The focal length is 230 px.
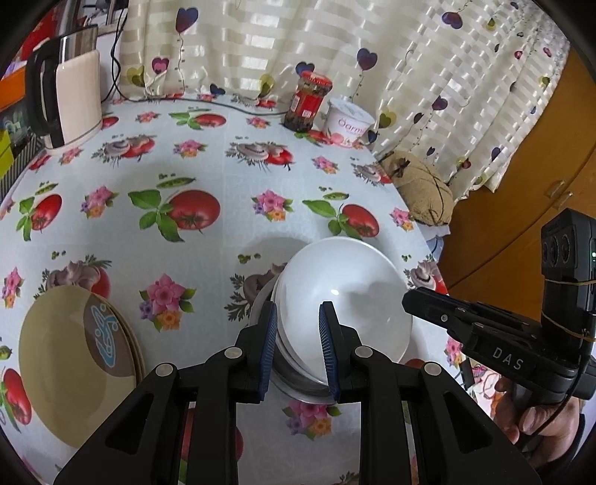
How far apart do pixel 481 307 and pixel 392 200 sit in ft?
1.021

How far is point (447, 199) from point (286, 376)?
755 millimetres

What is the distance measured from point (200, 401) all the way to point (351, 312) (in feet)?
0.480

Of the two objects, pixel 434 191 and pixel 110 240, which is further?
pixel 434 191

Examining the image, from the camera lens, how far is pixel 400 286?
0.546 feet

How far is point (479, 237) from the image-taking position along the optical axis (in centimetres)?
75.4

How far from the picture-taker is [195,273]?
216mm

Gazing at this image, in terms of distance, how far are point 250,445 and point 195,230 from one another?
228 millimetres

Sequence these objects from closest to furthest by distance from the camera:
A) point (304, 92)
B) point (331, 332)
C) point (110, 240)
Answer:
1. point (331, 332)
2. point (110, 240)
3. point (304, 92)

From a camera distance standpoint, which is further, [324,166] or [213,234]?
[324,166]

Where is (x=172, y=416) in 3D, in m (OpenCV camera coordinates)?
(-0.038, 0.050, 0.048)

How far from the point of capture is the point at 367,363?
0.231 ft

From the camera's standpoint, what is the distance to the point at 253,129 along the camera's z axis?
1.330 feet

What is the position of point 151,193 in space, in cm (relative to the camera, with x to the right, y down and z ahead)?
(-18.6, -7.3, 24.6)

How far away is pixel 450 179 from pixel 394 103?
0.447 meters

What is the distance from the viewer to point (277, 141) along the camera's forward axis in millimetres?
403

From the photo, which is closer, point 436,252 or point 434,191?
point 434,191

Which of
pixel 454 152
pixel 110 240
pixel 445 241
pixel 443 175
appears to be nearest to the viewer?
pixel 110 240

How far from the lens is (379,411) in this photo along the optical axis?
0.049 m

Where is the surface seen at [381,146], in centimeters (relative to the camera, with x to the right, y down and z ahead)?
(27.7, -33.6, 65.4)

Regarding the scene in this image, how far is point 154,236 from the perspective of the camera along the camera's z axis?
21.9 cm

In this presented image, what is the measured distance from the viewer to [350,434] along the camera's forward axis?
170 mm

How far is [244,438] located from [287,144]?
448 millimetres
